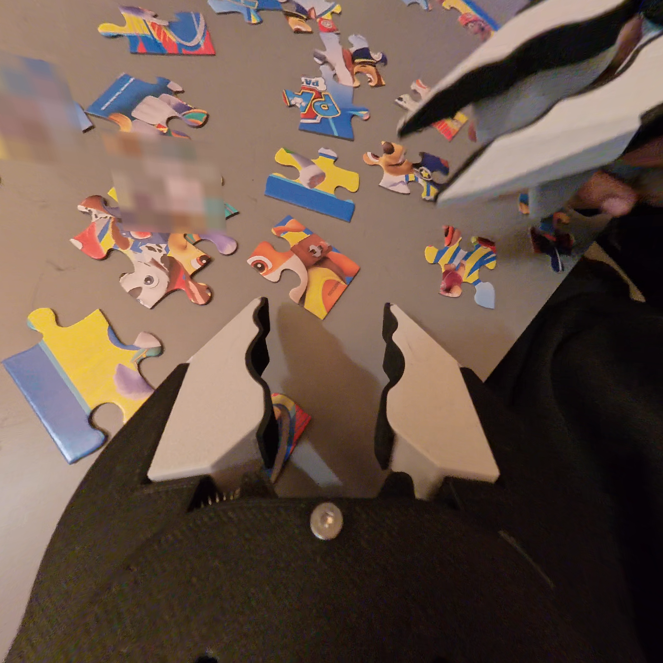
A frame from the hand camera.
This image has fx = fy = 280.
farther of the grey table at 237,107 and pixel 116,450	The grey table at 237,107
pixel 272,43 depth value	23 centimeters
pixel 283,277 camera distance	17 centimeters
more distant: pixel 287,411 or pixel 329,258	Pixel 329,258
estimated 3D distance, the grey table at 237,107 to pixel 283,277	14 centimeters
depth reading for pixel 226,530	5 centimeters
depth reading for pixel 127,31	20 centimeters
